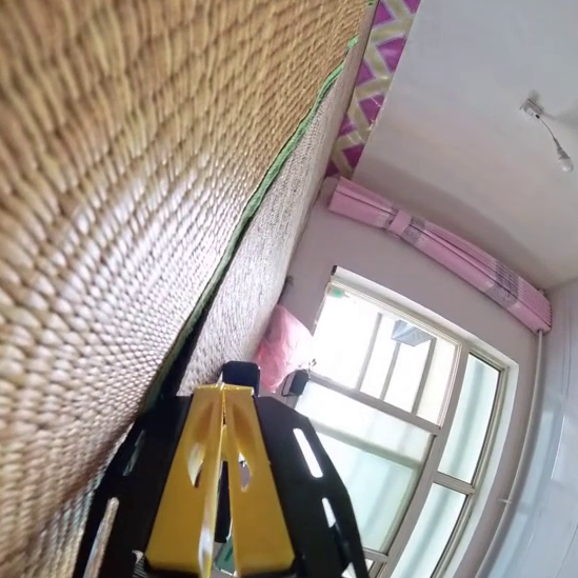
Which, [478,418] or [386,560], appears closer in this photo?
[386,560]

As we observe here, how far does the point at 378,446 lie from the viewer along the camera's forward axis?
1.89 meters

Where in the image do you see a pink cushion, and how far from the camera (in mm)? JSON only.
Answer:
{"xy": [281, 343], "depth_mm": 1255}

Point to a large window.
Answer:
[403, 438]

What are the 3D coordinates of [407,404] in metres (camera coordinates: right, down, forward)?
(0.915, 0.790, 2.027)

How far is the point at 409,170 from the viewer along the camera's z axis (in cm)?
206.1

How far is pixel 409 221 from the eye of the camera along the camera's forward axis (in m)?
2.13

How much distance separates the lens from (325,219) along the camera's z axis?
7.257 feet

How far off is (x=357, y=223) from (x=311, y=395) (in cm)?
128.7

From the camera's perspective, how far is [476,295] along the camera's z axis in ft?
7.31

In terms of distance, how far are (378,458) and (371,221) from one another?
1.69m

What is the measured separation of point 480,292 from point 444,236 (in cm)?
56.4

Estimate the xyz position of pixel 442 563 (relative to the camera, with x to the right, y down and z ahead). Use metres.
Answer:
(1.439, 2.030, 1.565)

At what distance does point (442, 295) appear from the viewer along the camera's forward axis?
2.18 meters

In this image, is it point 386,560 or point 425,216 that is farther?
point 425,216

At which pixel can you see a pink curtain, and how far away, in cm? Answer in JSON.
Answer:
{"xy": [445, 254], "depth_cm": 214.8}

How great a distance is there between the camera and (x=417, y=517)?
5.532 ft

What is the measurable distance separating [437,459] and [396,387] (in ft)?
2.13

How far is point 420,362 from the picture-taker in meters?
2.16
